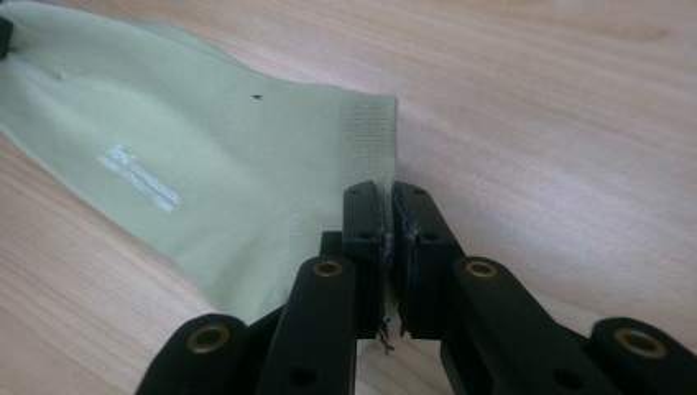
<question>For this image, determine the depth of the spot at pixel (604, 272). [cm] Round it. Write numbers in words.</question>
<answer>twelve centimetres</answer>
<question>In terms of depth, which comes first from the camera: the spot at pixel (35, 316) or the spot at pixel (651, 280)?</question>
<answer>the spot at pixel (651, 280)</answer>
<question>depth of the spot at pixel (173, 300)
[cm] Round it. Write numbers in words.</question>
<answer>fourteen centimetres</answer>
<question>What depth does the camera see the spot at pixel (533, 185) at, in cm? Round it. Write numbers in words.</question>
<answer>thirteen centimetres</answer>
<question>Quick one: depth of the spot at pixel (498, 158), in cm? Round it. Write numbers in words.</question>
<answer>fourteen centimetres</answer>
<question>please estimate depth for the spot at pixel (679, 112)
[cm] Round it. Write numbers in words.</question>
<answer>thirteen centimetres</answer>
